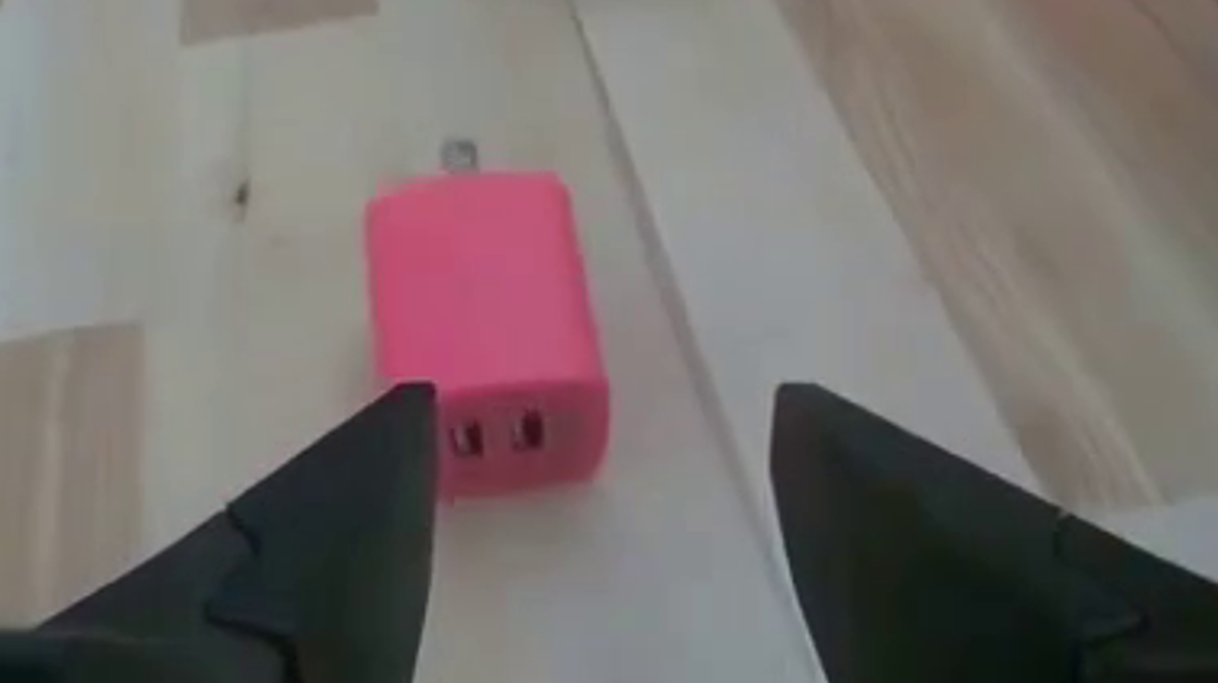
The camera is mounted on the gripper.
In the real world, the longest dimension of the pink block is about 5.0 centimetres.
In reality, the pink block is 3.2 centimetres wide.
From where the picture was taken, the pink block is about 14.5 centimetres away.
